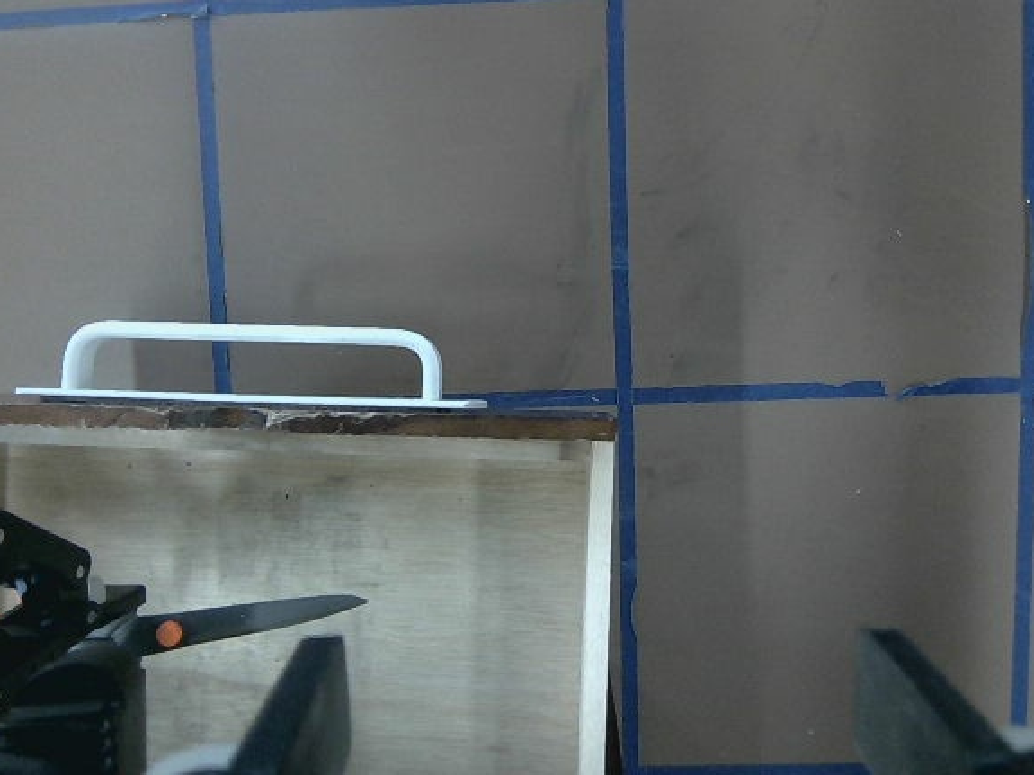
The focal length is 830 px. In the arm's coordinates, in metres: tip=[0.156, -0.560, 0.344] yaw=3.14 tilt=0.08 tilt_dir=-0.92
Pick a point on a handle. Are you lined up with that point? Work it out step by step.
Handle: pixel (90, 335)
Where the gripper would land: (584, 470)
Offset right in the image ≈ -0.208 m
Offset up in the image ≈ 0.060 m
Image right, in the arm's axes = (cos(yaw), sin(yaw)) = (cos(3.14), sin(3.14)) = (-1.000, 0.002)
Image up, in the arm's axes = (-sin(yaw), cos(yaw)) = (-0.002, -1.000)
Move = offset right × image right + offset up × image up = -0.208 × (-1.000, 0.002) + 0.060 × (-0.002, -1.000) = (0.208, -0.060) m
Target = tip + move = (0.156, -0.560) + (0.208, -0.060) = (0.364, -0.620) m
Distance to move = √(0.208² + (-0.060)²) = 0.216 m
Lined up (within 0.02 m)? 0.216 ≥ 0.02, so no
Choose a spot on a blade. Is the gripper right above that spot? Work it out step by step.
Blade: pixel (162, 632)
Where the gripper would land: (584, 470)
Offset right in the image ≈ -0.166 m
Offset up in the image ≈ -0.055 m
Image right, in the arm's axes = (cos(yaw), sin(yaw)) = (cos(3.14), sin(3.14)) = (-1.000, 0.002)
Image up, in the arm's axes = (-sin(yaw), cos(yaw)) = (-0.002, -1.000)
Move = offset right × image right + offset up × image up = -0.166 × (-1.000, 0.002) + (-0.055) × (-0.002, -1.000) = (0.166, 0.055) m
Target = tip + move = (0.156, -0.560) + (0.166, 0.055) = (0.322, -0.505) m
Distance to move = √(0.166² + 0.055²) = 0.175 m
Lined up (within 0.02 m)? 0.175 ≥ 0.02, so no
